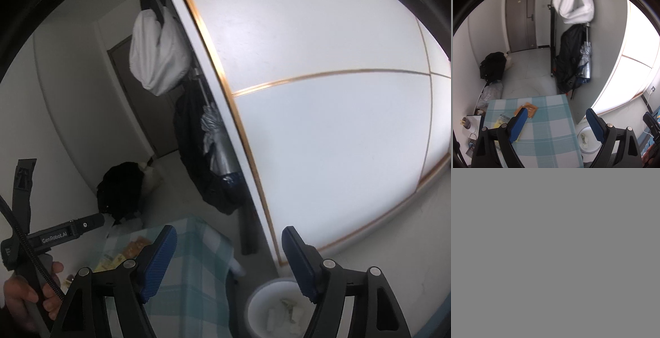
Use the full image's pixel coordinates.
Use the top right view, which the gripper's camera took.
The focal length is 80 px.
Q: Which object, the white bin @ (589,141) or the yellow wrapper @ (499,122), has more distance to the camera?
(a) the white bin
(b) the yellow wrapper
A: a
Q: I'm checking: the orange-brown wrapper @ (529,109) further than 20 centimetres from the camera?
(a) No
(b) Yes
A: b
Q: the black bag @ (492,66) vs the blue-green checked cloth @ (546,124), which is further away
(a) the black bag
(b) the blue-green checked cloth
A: a
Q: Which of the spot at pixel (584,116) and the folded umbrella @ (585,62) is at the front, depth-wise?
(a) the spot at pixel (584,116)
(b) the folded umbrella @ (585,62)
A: b
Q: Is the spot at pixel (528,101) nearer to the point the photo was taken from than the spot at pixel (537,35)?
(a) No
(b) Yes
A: b
